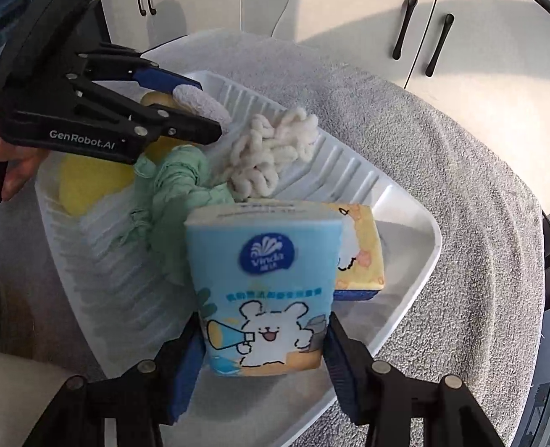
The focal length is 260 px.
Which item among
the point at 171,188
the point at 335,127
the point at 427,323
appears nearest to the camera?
the point at 171,188

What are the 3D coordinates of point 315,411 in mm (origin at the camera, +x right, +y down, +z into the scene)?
(18, 77, 85)

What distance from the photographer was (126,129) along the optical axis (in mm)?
102

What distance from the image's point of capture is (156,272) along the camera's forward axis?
5.67 inches

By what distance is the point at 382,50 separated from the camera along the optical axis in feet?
1.141

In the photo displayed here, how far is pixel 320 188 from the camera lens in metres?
0.184

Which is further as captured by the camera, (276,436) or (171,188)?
(171,188)

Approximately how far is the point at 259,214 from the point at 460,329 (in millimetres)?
163

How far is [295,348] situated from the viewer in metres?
0.097

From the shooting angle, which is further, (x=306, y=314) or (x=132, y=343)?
(x=132, y=343)

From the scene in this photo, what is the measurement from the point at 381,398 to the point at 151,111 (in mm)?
165

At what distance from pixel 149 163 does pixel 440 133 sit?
302 mm

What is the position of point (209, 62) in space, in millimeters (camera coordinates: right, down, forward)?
(-87, -231, 305)

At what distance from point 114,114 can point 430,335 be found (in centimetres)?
22.0

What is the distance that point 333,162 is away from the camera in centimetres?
17.5

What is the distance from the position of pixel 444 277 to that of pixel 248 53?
1.228 ft

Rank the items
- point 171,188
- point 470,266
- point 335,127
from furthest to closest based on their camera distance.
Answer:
point 335,127 → point 470,266 → point 171,188

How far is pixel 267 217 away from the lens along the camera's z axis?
0.082 meters

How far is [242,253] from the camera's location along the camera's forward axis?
0.082 m

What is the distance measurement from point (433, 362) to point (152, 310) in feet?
0.582

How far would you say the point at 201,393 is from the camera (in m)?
0.109

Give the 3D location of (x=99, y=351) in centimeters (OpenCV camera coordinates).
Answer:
(-8.4, 5.9, 9.0)

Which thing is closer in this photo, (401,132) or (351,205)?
(351,205)
